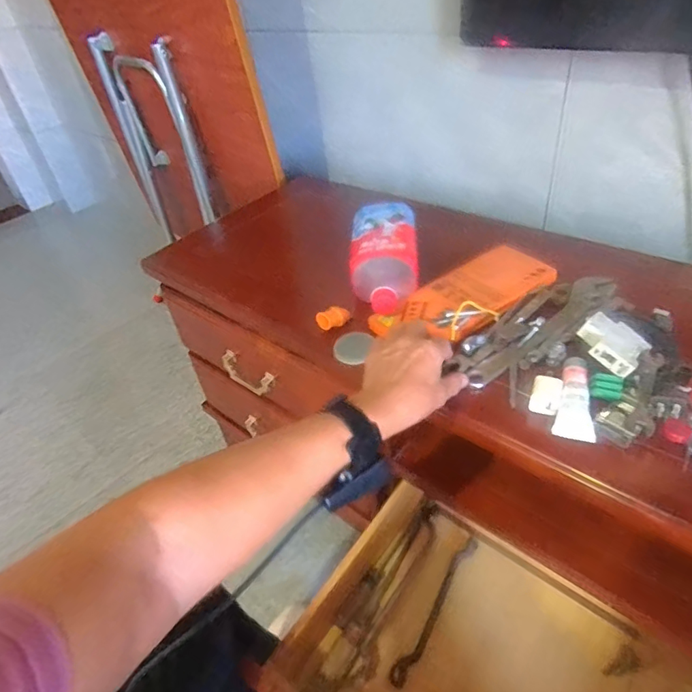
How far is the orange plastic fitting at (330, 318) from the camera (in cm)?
64.3
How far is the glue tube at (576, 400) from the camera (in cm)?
50.2
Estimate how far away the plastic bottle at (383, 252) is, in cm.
69.8
